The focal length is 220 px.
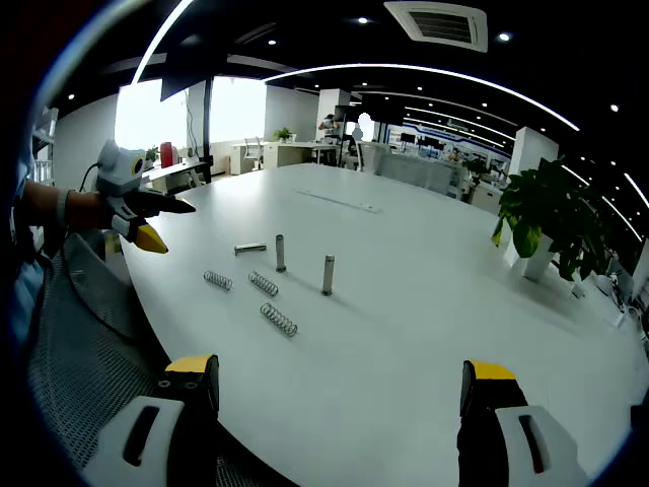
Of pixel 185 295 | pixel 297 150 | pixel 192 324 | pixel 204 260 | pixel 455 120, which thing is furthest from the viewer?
pixel 455 120

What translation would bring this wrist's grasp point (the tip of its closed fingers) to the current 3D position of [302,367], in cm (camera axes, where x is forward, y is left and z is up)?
(7.1, 3.6, -4.8)

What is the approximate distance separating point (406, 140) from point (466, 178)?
11.022 feet

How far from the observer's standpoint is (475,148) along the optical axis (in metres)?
4.399

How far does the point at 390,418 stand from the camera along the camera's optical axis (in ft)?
0.505

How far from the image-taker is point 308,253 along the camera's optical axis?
381 millimetres

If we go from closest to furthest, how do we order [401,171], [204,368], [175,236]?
1. [204,368]
2. [175,236]
3. [401,171]

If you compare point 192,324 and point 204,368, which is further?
point 192,324

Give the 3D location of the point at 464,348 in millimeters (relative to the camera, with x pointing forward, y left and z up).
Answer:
(223, -168, -115)

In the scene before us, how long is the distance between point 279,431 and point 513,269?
589 mm

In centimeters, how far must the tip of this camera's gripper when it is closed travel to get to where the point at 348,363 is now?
9.4

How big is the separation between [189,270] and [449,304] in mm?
426

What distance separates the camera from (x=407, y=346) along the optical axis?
0.750 feet

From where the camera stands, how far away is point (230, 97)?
333.4 cm

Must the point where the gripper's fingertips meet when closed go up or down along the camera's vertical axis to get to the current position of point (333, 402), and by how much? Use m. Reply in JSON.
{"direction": "down", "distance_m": 0.070}

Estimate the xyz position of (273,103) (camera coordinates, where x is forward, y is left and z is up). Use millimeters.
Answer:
(4203, 1532, 3892)

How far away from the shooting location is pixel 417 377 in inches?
7.57

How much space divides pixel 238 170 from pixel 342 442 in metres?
5.057

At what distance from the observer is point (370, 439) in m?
0.136

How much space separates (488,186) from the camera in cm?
233.4

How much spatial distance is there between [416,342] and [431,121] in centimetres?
654.3

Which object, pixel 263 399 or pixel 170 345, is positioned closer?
pixel 263 399

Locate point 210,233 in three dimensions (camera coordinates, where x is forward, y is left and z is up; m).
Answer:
(0.412, 0.271, 0.055)

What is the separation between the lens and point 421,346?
22.9cm

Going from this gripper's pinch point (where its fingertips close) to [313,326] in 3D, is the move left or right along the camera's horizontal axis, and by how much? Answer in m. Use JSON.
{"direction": "left", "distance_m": 0.028}

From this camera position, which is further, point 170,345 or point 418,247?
point 418,247

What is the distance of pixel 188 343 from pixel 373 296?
253mm
